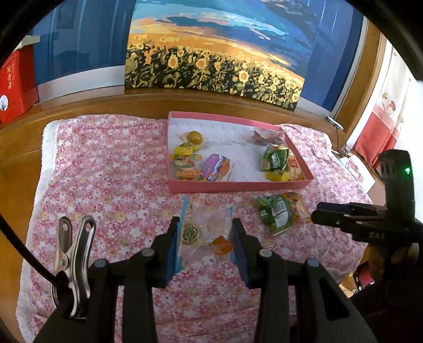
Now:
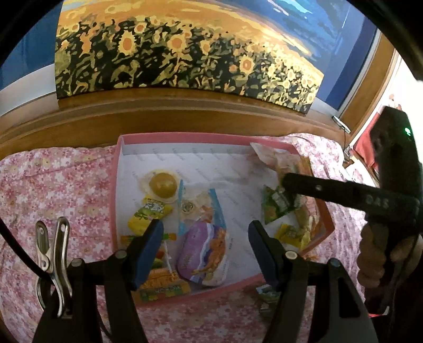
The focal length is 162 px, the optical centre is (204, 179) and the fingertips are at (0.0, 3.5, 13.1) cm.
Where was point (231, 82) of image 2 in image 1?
[234, 88]
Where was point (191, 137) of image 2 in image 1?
[211, 117]
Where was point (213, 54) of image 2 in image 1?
[222, 70]
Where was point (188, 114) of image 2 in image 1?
[209, 105]
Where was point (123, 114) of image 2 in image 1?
[169, 101]
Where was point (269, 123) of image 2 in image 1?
[263, 114]
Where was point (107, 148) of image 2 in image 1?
[159, 120]
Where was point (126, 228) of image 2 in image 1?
[174, 152]
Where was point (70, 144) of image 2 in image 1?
[134, 114]
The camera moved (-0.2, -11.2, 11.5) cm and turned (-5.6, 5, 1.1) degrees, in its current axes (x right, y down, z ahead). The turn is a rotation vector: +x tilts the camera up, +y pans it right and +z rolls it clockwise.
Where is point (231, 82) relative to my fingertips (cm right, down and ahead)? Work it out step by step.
In image 1: (234, 88)
Lens distortion: too large to triangulate
Depth ≈ 21.5 cm
Right of the camera ≈ 4.2 cm
Down from the camera ≈ -15.0 cm
From the fingertips = (right, down, depth) - fingertips = (4.2, -15.0, 21.5) - (0.0, 3.5, 13.1) = (4.2, -18.5, 8.4) cm
Between the fingers? no
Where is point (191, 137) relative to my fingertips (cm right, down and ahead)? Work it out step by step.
In image 1: (211, 117)
Lens distortion: too large to triangulate
Depth ≈ 19.6 cm
Right of the camera ≈ -1.6 cm
Down from the camera ≈ -5.3 cm
From the fingertips = (right, down, depth) - fingertips = (-1.6, -5.3, 19.6) - (0.0, 3.5, 13.1) = (-1.6, -8.8, 6.5) cm
Between the fingers? no
